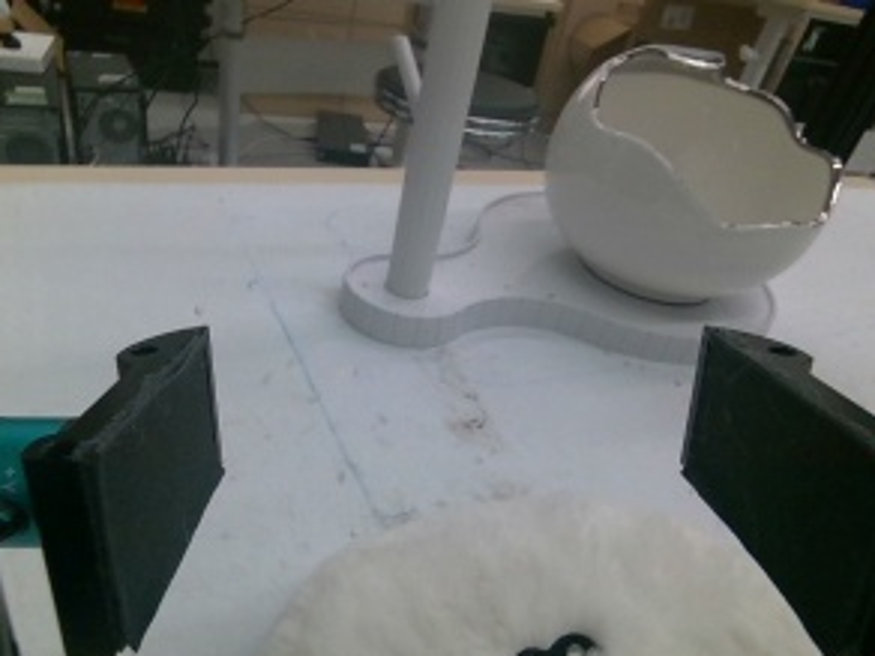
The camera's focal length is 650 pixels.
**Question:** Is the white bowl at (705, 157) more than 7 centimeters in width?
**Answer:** yes

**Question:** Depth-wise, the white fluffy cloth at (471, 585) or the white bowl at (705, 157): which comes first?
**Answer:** the white fluffy cloth

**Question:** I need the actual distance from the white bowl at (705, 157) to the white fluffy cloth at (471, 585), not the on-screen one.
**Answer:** about 28.8 centimeters

